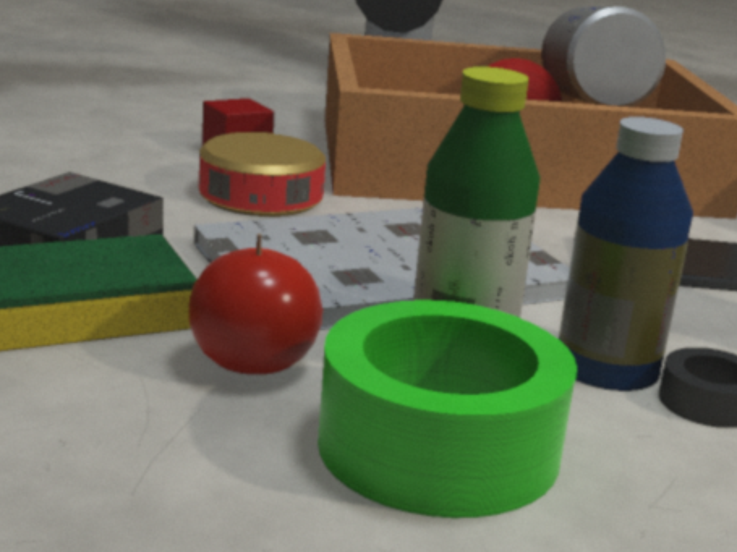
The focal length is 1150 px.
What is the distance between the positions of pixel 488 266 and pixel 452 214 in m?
0.030

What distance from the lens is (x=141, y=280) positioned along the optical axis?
1.914 feet

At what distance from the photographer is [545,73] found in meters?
0.903

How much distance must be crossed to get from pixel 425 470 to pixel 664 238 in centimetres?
17.7

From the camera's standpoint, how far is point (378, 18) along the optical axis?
3.448 ft

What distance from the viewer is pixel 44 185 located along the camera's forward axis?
710 millimetres

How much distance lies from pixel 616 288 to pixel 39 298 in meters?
0.277

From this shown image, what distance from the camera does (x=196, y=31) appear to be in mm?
1299

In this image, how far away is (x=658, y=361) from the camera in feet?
1.895

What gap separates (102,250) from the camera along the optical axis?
24.28 inches

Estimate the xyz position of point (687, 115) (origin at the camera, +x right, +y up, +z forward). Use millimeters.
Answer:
(227, 114, 812)

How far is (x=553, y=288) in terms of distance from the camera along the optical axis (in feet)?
2.205

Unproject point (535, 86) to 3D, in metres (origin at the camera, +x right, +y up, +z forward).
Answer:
(0.129, 0.146, 0.890)

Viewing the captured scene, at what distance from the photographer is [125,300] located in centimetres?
57.9

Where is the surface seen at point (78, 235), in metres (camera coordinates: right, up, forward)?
(-0.160, 0.022, 0.648)
